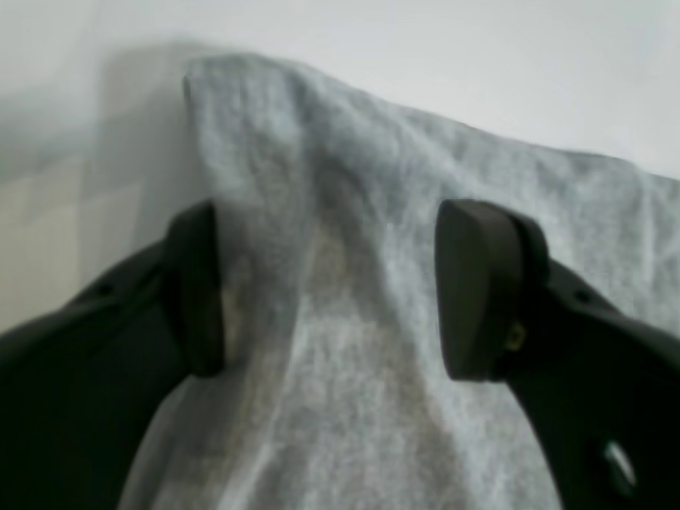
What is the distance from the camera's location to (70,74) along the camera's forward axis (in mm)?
124

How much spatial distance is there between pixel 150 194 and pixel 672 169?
0.718 feet

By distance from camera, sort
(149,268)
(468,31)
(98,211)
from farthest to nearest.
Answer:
(468,31) → (98,211) → (149,268)

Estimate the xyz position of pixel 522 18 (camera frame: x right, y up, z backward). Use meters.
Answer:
(0.078, 0.101, -0.176)

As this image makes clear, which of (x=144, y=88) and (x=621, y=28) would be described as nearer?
(x=144, y=88)

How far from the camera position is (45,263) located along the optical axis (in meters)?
0.11

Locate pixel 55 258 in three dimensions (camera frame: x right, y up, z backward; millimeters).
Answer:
(-77, -1, -113)

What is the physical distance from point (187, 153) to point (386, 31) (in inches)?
3.42

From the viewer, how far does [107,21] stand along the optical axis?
12.9 centimetres

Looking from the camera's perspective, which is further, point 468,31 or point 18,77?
point 468,31

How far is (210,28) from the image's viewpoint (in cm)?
13.7

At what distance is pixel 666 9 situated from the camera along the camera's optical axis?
20.6 centimetres

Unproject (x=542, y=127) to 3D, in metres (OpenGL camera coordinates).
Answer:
(0.082, 0.052, -0.167)

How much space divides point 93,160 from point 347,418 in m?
0.10

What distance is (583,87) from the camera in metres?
0.18

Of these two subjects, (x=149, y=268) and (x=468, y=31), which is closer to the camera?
(x=149, y=268)

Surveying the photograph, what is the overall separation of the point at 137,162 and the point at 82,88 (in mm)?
27

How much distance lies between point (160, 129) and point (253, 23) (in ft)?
0.16

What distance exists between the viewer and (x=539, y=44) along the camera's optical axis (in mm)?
176

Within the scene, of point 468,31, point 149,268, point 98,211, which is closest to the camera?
point 149,268

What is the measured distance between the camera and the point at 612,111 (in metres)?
0.18

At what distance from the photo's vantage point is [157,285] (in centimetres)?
8.1

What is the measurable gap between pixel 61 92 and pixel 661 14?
26.5 cm
